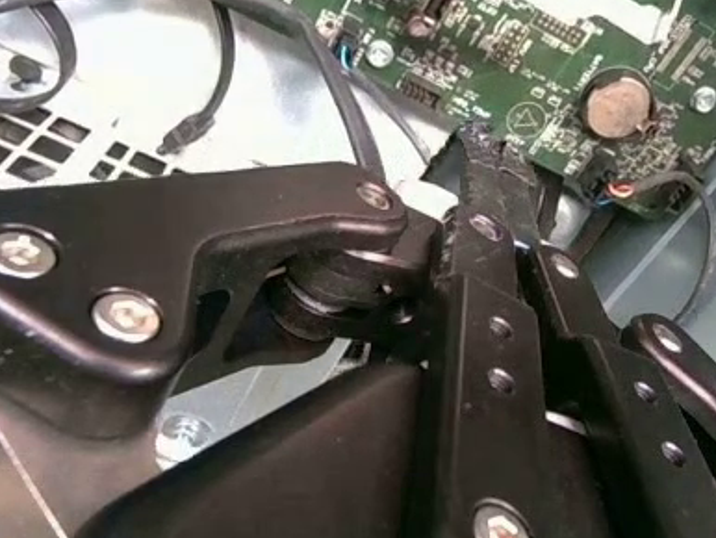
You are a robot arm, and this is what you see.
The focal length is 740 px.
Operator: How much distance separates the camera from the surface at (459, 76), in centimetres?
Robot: 22.0 cm.
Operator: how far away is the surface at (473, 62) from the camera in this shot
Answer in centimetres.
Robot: I'd say 21.6 cm.
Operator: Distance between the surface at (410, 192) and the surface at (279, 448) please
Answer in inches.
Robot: Around 2.8 in.
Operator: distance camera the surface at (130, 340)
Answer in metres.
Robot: Approximately 0.070 m.
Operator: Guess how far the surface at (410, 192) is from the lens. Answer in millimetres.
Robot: The camera is 133 mm from the surface at (410, 192).
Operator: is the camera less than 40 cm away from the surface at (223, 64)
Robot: yes
